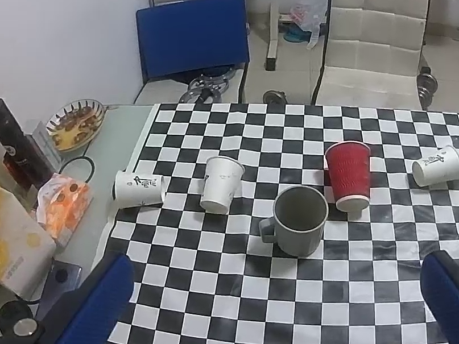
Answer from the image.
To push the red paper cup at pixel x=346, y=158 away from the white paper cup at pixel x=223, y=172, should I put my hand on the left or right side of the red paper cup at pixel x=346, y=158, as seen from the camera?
left
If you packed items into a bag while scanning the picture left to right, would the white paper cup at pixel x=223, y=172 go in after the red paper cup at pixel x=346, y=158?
no
